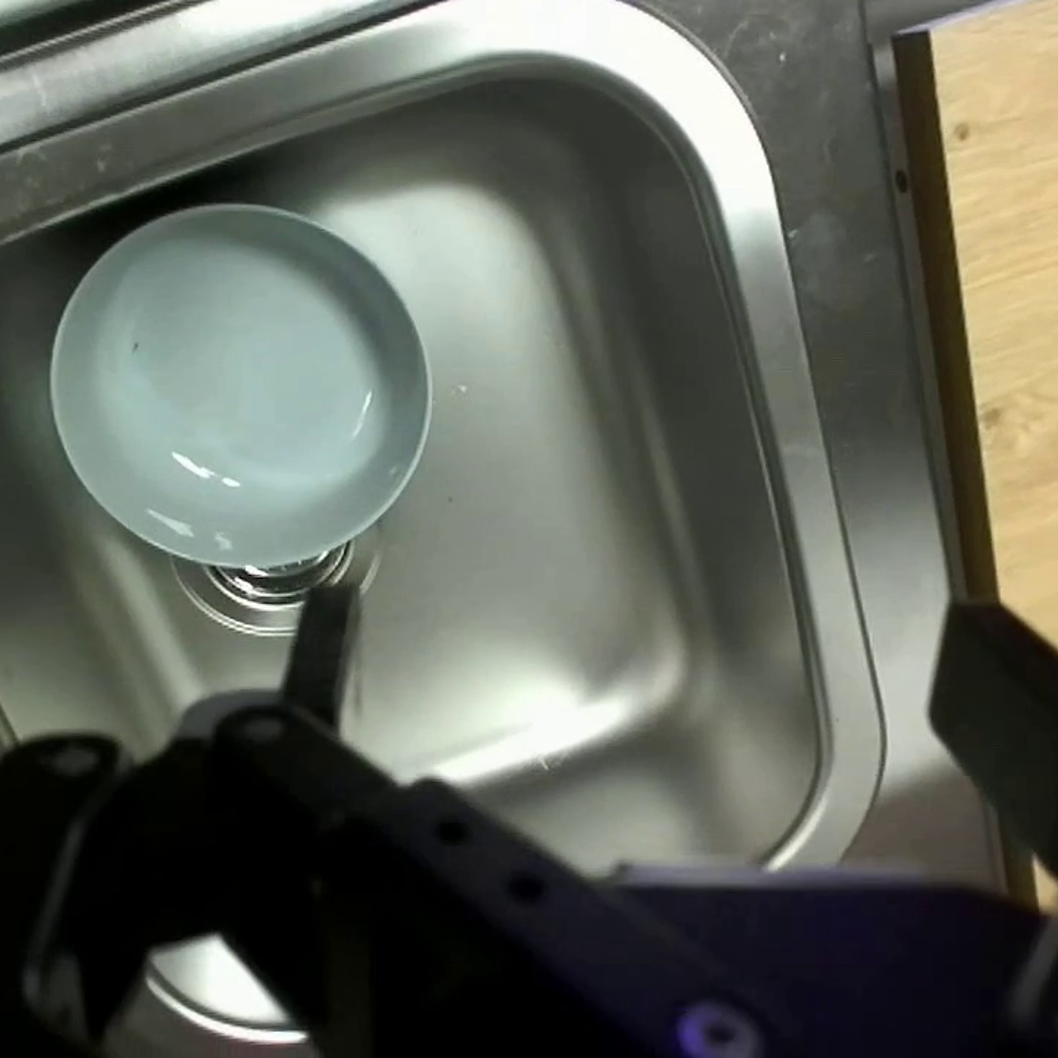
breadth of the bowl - 184 mm
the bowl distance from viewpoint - 559 mm
